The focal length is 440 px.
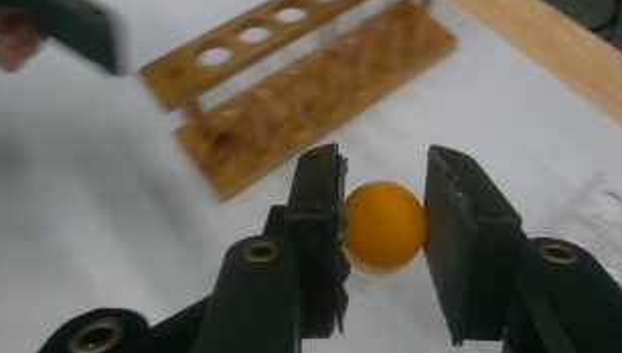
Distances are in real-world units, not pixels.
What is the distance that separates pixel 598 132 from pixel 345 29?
0.23 m

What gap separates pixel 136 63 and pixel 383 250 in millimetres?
354

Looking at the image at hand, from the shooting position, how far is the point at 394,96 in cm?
35.9

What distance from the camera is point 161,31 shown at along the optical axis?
0.41 m

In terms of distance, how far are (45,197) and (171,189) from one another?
3.51 inches

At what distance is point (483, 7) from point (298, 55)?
0.20m

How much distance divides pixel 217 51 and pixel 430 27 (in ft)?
0.62

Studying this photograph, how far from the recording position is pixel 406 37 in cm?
36.1

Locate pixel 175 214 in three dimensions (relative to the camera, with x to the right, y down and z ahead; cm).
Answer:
(-9.5, 2.6, 31.8)

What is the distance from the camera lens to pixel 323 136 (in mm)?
340

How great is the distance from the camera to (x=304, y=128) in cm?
32.9

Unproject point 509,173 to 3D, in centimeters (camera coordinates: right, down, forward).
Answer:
(14.9, -0.2, 32.0)

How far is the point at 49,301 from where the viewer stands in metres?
0.29

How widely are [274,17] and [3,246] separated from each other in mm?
240

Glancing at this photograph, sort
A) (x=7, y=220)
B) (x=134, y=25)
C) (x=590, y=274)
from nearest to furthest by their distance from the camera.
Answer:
(x=590, y=274)
(x=7, y=220)
(x=134, y=25)

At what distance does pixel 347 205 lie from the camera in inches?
3.92

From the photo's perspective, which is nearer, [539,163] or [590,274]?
[590,274]

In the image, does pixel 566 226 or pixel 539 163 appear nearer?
pixel 566 226

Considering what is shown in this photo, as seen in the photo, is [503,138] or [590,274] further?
[503,138]

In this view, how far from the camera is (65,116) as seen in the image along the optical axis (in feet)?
1.19

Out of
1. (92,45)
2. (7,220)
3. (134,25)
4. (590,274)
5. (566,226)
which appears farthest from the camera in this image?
(134,25)

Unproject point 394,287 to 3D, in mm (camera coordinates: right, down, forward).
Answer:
(54, 72, 286)

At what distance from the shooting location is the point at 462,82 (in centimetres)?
36.3
